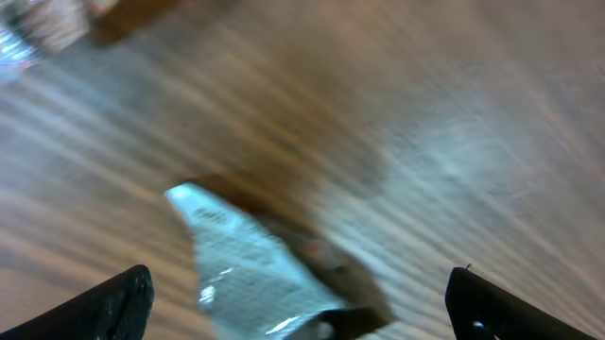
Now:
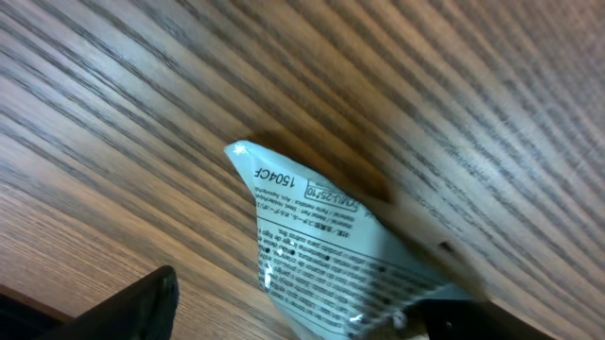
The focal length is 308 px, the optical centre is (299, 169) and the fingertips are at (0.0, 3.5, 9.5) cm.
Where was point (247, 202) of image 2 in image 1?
[184, 239]
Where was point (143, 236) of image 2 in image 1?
[83, 280]
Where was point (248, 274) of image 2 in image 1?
[187, 302]
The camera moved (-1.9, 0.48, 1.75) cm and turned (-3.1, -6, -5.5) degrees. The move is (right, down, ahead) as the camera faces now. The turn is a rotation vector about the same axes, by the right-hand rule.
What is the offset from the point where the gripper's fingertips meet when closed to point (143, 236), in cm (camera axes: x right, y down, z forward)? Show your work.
Match in image 1: (83, 280)
Lens distortion: small, but the shift is too small to rely on once the turn is undone
Estimated depth ≈ 12.6 cm
Right of the camera = (x - centre x) · depth / focal length = (143 - 299) · 12.6 / 308 = -6.4 cm
Down from the camera = (y - centre y) · depth / focal length = (236 - 169) · 12.6 / 308 = 2.7 cm
From the fingertips = (right, down, depth) - fingertips = (-6.4, 2.7, 12.6) - (0.0, 3.5, 9.5) = (-6.4, -0.8, 3.1) cm
Between the fingers? no
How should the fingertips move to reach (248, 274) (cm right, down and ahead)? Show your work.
Match in image 1: (187, 302)
Lens distortion: small
Without the rotation = (187, 302) rotated by (3.1, 6, 5.5) degrees = (213, 270)
Disparity in x = 213 - 248 = -35 px
Pixels from centre = 213 - 299 = -86 px
Depth = (focal length · move right - pixels from centre · move ahead) / disparity = (308 · (-1.9) - (-86) · 1.75) / (-35) = (-585.2 - (-150.5)) / (-35) = -434.7 / (-35) = 12.4 cm
Right of the camera = (x - centre x) · depth / focal length = (248 - 299) · 12.4 / 308 = -2.1 cm
Down from the camera = (y - centre y) · depth / focal length = (274 - 169) · 12.4 / 308 = 4.2 cm
From the fingertips = (right, down, depth) - fingertips = (-2.1, 4.2, 12.4) - (0.0, 3.5, 9.5) = (-2.1, 0.7, 2.9) cm
Between the fingers? no
